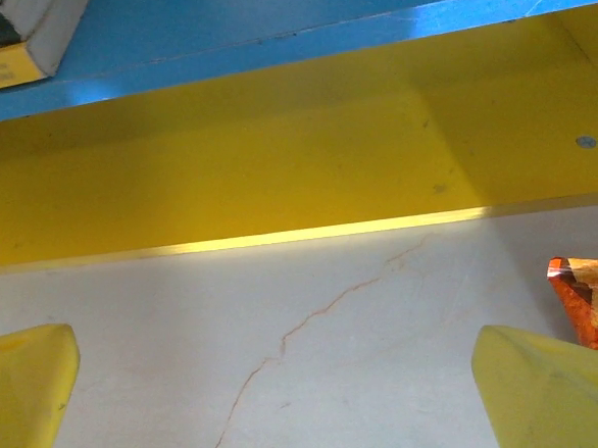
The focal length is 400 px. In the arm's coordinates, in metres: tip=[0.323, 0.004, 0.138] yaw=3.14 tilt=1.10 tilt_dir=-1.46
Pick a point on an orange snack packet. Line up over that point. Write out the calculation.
Orange snack packet: at (578, 300)
Where the gripper would land: (328, 420)
Error right in the picture ~ 0.113 m
Error up in the picture ~ 0.038 m
Picture right, in the arm's axes = (cos(yaw), sin(yaw)) = (cos(3.14), sin(3.14)) = (-1.000, 0.002)
Picture up, in the arm's axes = (-sin(yaw), cos(yaw)) = (-0.002, -1.000)
Move = error right * picture right + error up * picture up = 0.113 * (-1.000, 0.002) + 0.038 * (-0.002, -1.000) = (-0.113, -0.038) m
Target = tip + move = (0.323, 0.004) + (-0.113, -0.038) = (0.210, -0.034) m
Length of the move = sqrt((-0.113)**2 + (-0.038)**2) = 0.119 m
Lined up before moving (within 0.02 m)? 0.119 >= 0.02, so no
